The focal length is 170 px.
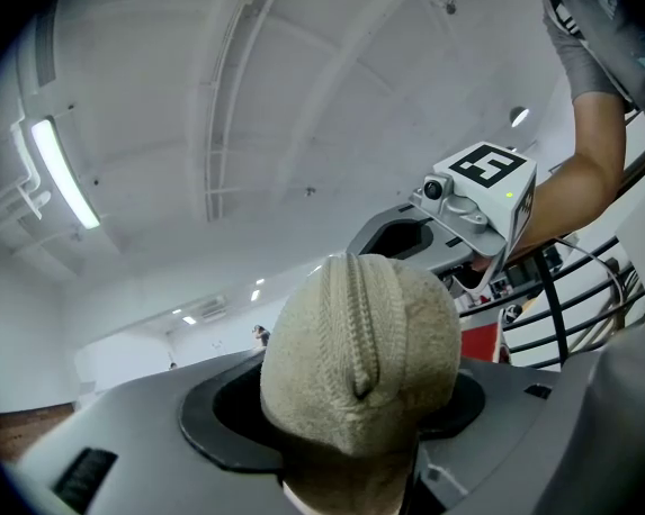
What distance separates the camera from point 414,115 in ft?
8.935

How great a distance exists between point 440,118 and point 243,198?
4.819 m

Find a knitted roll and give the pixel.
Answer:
(356, 348)

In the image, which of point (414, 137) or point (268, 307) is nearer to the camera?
point (414, 137)

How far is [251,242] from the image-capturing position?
9.966 ft

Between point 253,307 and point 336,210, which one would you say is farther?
point 253,307

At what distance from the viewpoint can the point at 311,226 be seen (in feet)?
12.721

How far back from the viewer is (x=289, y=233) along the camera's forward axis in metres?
3.529

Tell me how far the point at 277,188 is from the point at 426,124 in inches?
147.06

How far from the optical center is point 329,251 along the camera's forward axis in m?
3.871

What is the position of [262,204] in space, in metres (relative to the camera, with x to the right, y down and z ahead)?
(-1.206, -1.079, 3.292)

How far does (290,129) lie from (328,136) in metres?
0.766

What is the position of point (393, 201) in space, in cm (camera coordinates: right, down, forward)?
(235.1, -188.9, 528.3)

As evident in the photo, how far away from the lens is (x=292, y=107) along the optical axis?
1.893 m

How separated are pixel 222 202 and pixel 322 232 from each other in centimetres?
219.7

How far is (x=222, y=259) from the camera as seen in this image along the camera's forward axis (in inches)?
104.42

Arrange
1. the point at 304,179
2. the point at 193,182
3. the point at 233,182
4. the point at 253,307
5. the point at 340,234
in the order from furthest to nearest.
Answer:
1. the point at 253,307
2. the point at 340,234
3. the point at 304,179
4. the point at 233,182
5. the point at 193,182

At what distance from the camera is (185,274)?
7.379 ft
